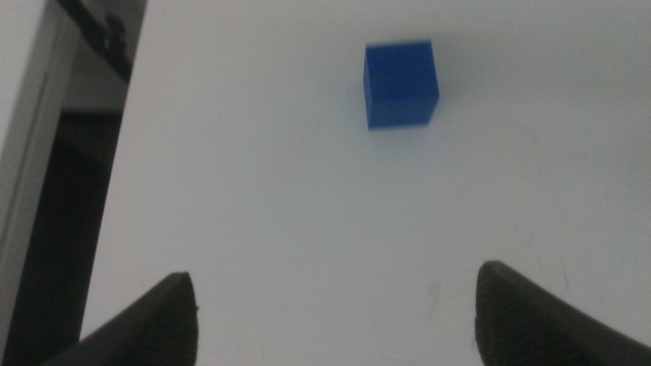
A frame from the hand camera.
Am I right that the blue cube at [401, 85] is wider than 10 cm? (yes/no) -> no
